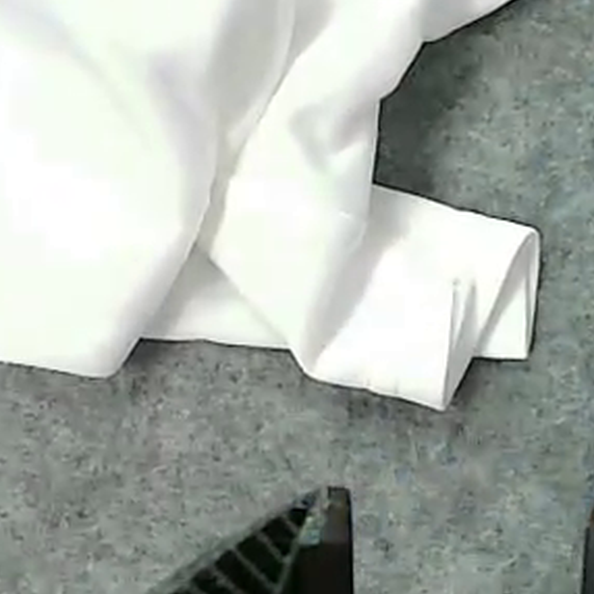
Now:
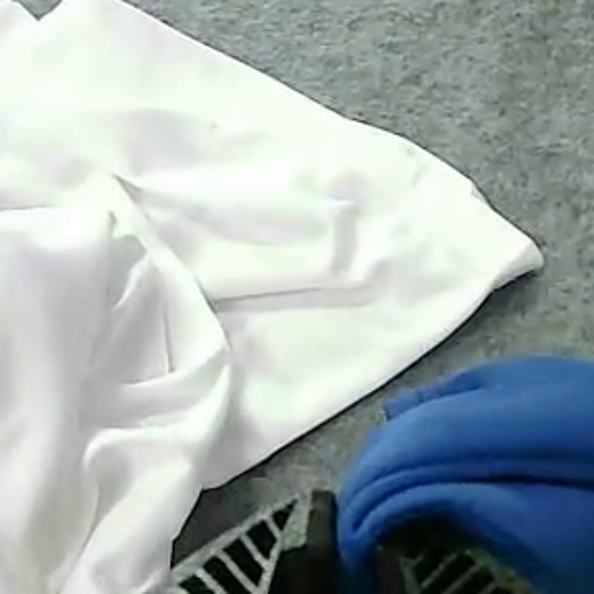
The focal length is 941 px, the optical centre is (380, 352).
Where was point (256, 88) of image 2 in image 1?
out of view
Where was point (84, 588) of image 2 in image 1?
[276, 143]
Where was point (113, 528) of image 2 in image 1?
[311, 73]
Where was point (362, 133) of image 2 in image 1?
out of view
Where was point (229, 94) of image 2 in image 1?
out of view
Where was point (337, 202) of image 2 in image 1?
out of view
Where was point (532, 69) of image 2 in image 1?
out of view
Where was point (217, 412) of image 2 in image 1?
out of view
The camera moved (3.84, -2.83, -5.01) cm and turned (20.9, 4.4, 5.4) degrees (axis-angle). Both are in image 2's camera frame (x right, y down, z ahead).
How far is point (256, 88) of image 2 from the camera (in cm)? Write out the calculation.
Match in image 1: out of view, so can't triangulate
Depth ≈ 32.3 cm
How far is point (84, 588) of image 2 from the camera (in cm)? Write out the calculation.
Match in image 1: (276, 143)
Lens distortion: small
Corrected for the turn = (276, 143) rotated by (-20.9, -4.4, -5.4) degrees = (200, 504)
Parallax in x = 200 − 84 = 116 px
Pixels from centre = 200 − 380 = -180 px
Depth = (focal length × move right − pixels from centre × move ahead) ÷ parallax = (941 × 3.84 − (-180) × (-5.01)) ÷ 116 = (3613.44 − 901.8) ÷ 116 = 2711.64 ÷ 116 = 23.4 cm
